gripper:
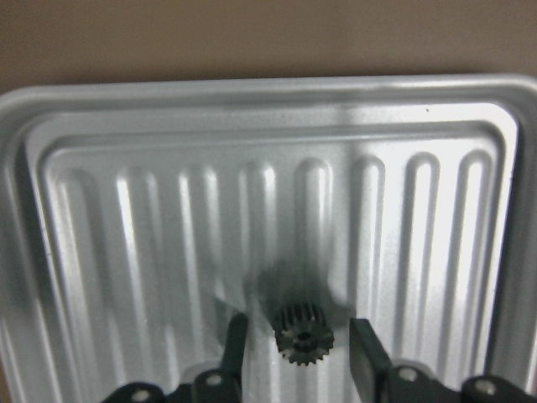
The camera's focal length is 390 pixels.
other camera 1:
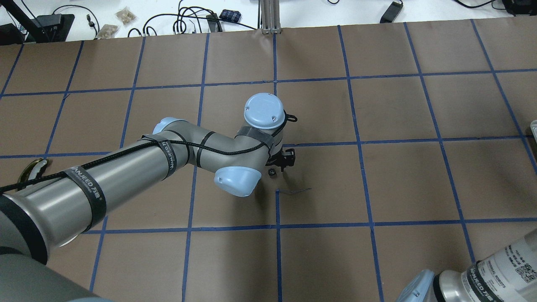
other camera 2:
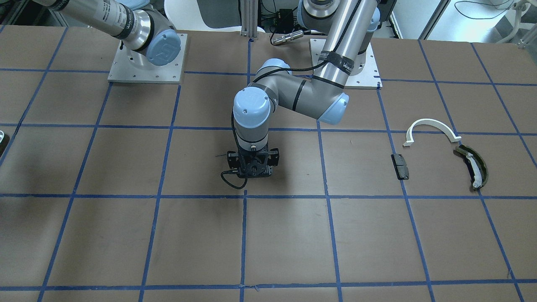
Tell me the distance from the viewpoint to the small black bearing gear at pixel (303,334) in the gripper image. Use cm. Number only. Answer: 14.6
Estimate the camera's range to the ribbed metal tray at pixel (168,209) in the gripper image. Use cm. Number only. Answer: 13.8
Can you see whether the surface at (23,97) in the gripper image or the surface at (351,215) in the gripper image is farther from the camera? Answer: surface at (351,215) in the gripper image
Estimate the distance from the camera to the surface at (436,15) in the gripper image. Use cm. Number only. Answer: 13.2
